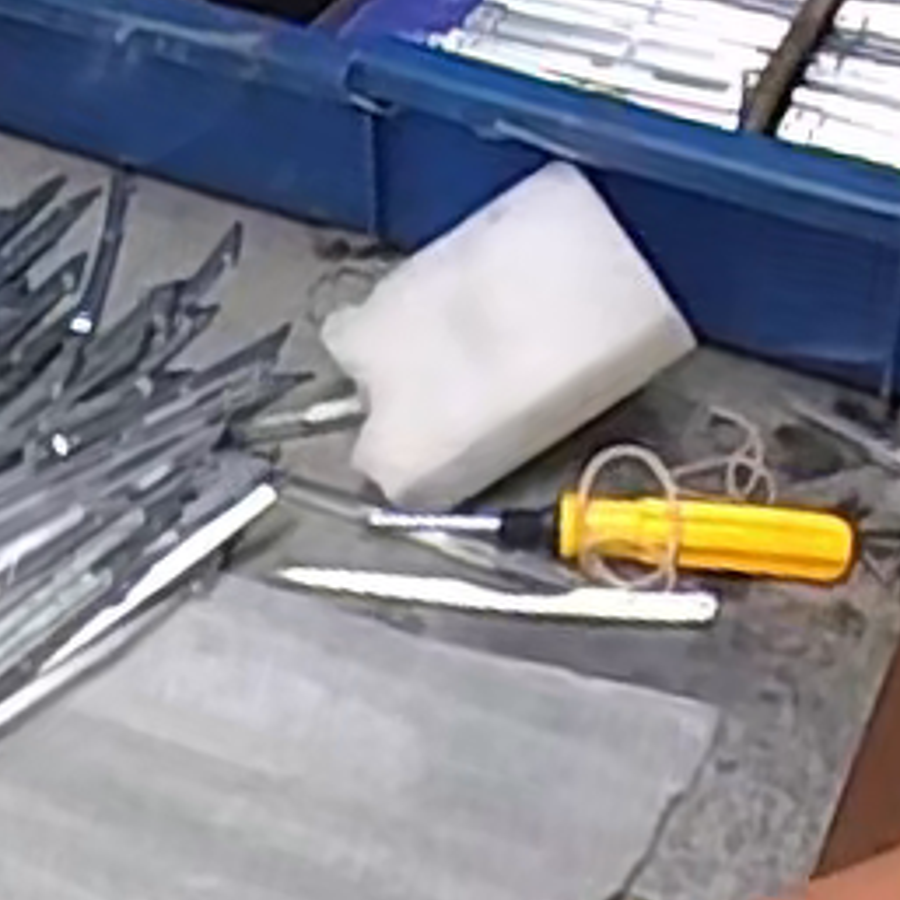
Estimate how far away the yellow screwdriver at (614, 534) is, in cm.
49.7
